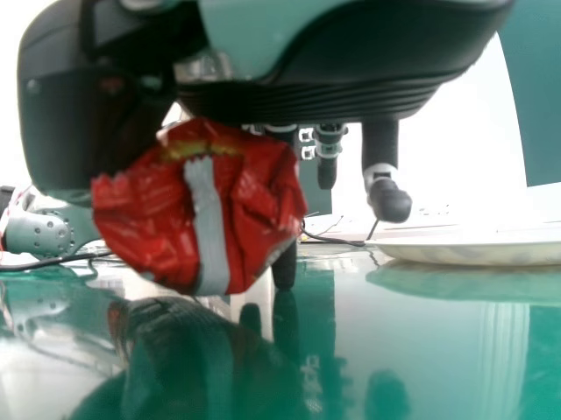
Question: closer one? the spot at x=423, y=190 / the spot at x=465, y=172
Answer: The spot at x=465, y=172

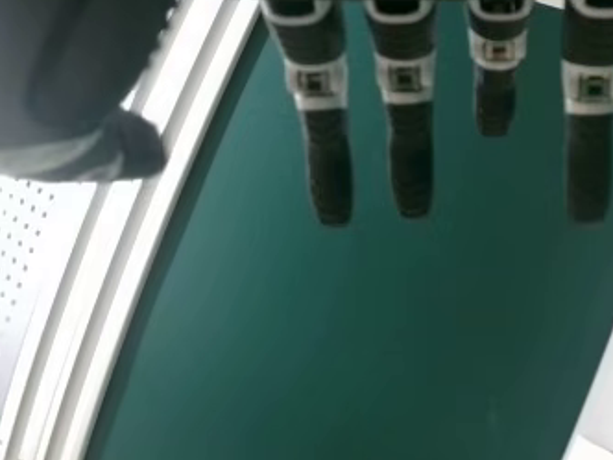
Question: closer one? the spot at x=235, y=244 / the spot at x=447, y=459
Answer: The spot at x=447, y=459

